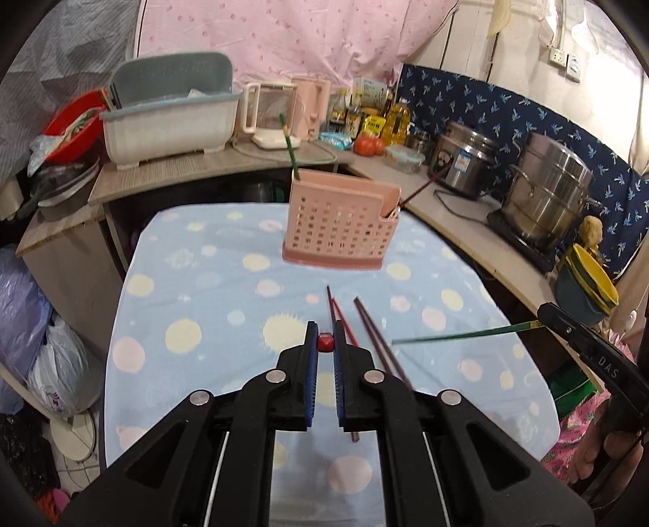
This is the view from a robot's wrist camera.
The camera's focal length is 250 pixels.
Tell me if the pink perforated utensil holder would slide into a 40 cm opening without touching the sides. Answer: Yes
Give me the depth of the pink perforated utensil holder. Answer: 39.4 cm
